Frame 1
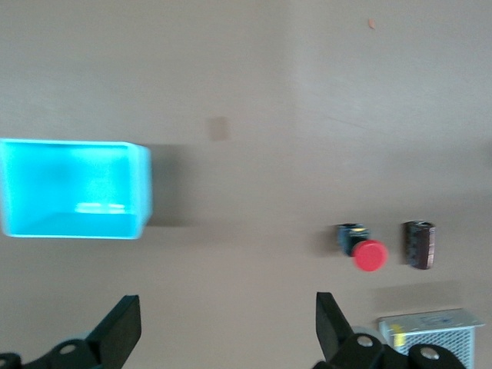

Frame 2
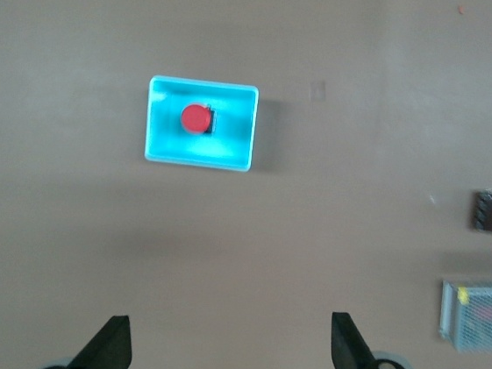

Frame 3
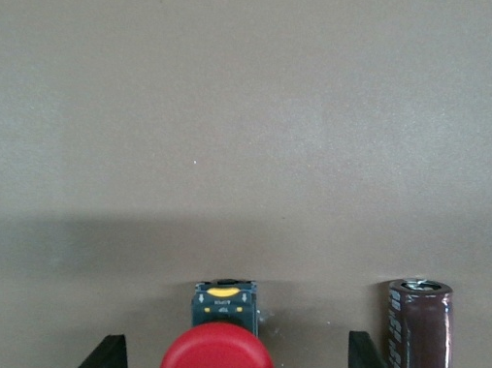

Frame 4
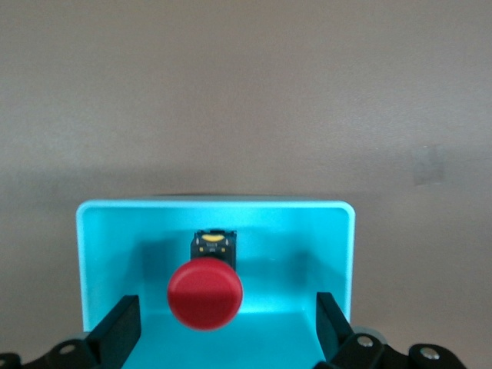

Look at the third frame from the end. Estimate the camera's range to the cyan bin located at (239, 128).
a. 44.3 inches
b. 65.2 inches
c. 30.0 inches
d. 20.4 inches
d
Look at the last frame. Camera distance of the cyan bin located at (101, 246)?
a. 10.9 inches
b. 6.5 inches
b
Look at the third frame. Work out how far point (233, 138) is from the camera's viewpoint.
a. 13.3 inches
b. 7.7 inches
b
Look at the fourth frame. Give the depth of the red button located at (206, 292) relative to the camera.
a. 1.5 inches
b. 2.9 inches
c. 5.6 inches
c
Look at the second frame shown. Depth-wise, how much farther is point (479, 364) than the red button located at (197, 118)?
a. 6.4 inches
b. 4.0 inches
b
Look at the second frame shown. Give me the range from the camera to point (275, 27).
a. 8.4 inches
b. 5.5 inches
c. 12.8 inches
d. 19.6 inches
d
